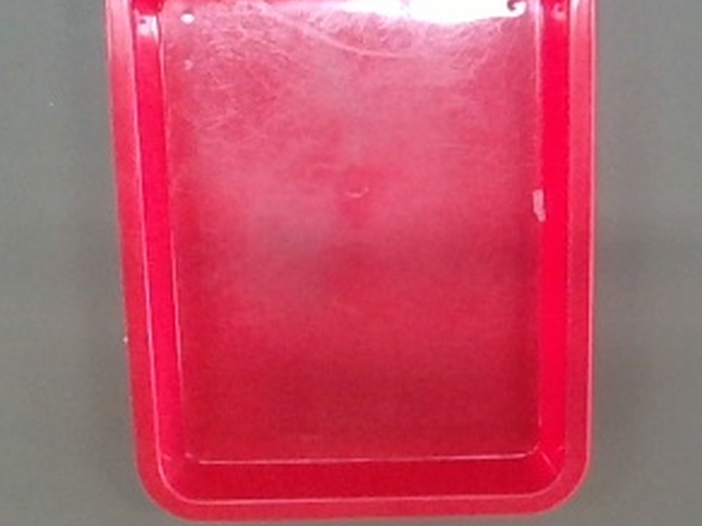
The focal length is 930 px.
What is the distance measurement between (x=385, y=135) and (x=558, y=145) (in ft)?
0.324

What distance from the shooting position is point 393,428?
57.2 cm

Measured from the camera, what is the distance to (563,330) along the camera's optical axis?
54.0 cm

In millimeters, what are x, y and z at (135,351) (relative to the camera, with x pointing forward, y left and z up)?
(538, 123, -51)

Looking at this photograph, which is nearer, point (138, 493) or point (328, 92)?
point (328, 92)

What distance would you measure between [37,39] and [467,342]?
1.008 ft

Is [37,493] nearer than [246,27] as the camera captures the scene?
No

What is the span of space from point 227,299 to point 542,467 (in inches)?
8.39

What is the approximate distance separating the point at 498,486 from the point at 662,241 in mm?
174

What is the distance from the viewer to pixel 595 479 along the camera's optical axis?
0.576 meters

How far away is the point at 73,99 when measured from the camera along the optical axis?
537 mm

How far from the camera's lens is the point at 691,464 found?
573mm

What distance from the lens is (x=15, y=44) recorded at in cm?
53.2

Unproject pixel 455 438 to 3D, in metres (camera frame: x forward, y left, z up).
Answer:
(0.573, -0.064, -0.107)

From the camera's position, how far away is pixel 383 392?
22.35 inches

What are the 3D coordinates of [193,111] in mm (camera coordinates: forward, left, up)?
(536, 91, 88)

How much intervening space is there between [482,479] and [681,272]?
0.171 meters

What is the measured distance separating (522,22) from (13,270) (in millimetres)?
333

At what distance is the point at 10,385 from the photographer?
0.573 meters

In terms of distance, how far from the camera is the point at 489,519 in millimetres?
583

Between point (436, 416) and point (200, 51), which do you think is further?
point (436, 416)
